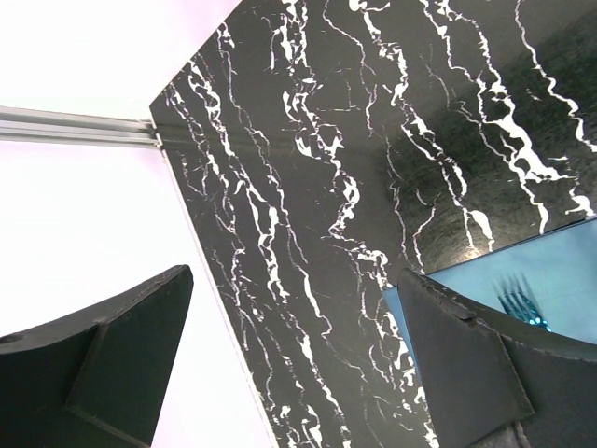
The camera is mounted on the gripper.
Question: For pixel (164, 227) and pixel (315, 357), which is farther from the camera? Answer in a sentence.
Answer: Of pixel (164, 227) and pixel (315, 357), the camera is farther from pixel (164, 227).

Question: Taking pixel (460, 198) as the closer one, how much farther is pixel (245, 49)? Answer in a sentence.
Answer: From the viewpoint, pixel (245, 49) is farther than pixel (460, 198) by approximately 112 mm.

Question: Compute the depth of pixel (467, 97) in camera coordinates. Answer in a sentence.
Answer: The distance from the camera to pixel (467, 97) is 304 mm.

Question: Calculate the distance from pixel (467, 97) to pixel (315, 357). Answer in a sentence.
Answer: The real-world distance between pixel (467, 97) and pixel (315, 357) is approximately 316 mm.

